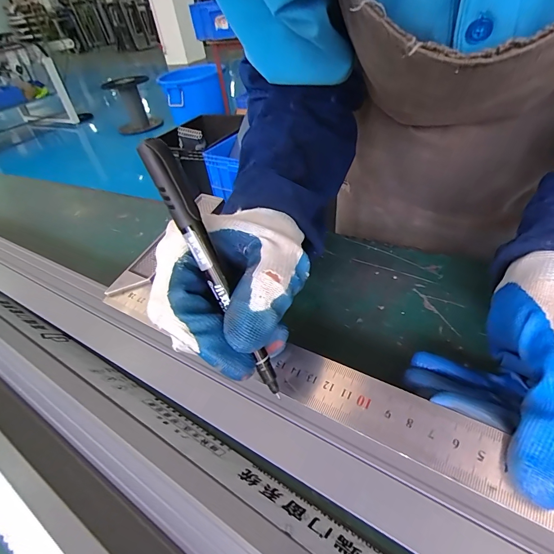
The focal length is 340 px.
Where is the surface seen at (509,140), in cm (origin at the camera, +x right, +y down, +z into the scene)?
(22.1, -12.9, 32.0)

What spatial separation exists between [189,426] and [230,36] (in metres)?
2.517

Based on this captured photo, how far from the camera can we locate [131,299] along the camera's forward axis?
0.250 m

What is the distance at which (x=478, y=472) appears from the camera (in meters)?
0.142

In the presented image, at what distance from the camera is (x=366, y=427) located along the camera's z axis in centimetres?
16.3

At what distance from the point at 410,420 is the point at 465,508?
0.037 metres

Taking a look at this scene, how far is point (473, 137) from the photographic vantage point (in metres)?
0.329

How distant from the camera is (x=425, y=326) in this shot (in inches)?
9.96

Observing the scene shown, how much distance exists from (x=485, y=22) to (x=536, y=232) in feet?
0.380

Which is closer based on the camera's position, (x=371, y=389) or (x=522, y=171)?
(x=371, y=389)

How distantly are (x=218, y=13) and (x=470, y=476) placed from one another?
8.231 feet

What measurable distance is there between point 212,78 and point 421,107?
8.249 feet

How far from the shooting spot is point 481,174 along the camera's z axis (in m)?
0.358

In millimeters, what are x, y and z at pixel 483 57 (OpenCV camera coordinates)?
(105, -111, 171)

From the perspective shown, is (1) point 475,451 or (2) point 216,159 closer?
(1) point 475,451

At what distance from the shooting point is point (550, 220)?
17.8 cm

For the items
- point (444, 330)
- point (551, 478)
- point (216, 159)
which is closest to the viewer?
point (551, 478)

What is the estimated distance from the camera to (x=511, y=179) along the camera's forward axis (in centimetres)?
35.0

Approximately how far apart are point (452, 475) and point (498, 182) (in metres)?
0.326

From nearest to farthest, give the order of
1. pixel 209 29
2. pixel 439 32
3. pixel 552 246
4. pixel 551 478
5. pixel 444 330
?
pixel 551 478 → pixel 552 246 → pixel 439 32 → pixel 444 330 → pixel 209 29

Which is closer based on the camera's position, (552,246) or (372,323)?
(552,246)

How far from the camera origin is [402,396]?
0.551ft

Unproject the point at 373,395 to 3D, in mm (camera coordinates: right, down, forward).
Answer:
(49, 61, 172)
